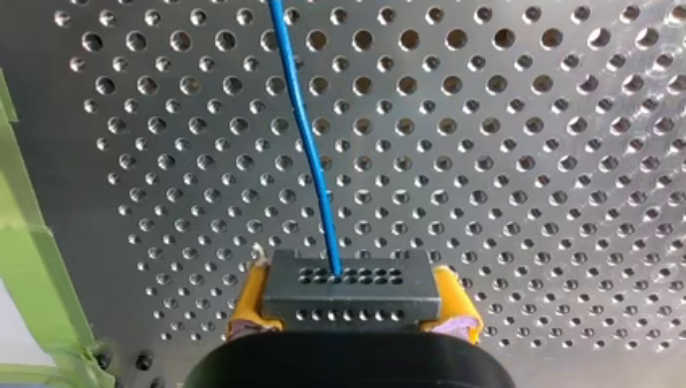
Prompt: From this vantage point, how far off is the dark connector at x=351, y=285?
Response: roughly 12.0 cm

Prompt: Distance of the spot at x=397, y=303 from the lens?
Response: roughly 11.7 cm

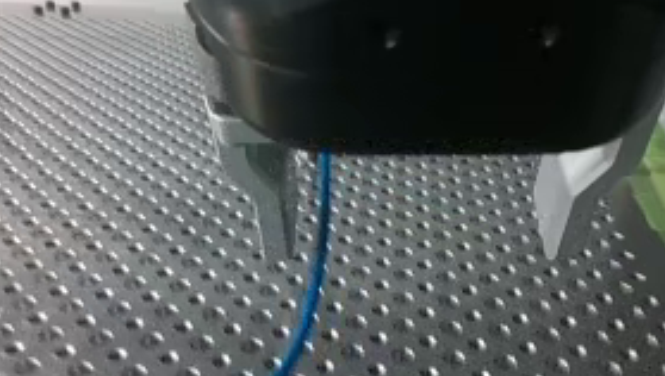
Prompt: From this vantage point, how far off is the table at x=29, y=267?
Response: roughly 34.1 cm

Prompt: Distance of the spot at x=137, y=160 from the lens?
Response: roughly 44.9 cm

